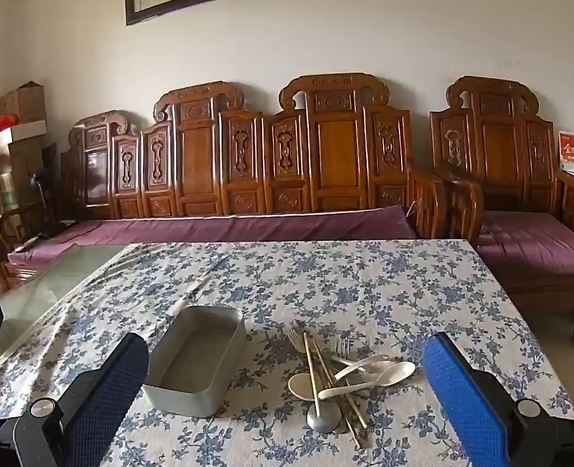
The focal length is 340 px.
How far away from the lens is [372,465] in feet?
1.055

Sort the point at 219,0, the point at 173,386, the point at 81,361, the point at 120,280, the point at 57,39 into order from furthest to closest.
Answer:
the point at 57,39
the point at 219,0
the point at 120,280
the point at 81,361
the point at 173,386

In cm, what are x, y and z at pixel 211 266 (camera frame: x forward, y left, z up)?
(86.6, 19.8, -8.7)

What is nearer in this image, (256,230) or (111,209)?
(256,230)

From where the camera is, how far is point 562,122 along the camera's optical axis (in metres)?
1.268

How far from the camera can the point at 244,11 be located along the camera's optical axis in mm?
1444

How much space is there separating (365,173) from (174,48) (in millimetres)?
1224

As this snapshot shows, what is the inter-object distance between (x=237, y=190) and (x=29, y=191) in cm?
137.3

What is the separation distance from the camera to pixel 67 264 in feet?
3.162

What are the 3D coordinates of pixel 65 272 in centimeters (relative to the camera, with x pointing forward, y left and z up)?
(89.7, 70.5, -12.0)

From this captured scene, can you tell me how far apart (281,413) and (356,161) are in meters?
1.289

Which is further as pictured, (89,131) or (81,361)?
(89,131)

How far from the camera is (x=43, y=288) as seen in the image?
0.804 meters

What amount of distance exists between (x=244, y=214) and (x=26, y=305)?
1.106 metres

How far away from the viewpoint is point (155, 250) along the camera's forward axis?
0.995m

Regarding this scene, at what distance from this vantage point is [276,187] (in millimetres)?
1608

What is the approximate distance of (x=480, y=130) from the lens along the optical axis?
4.486 ft
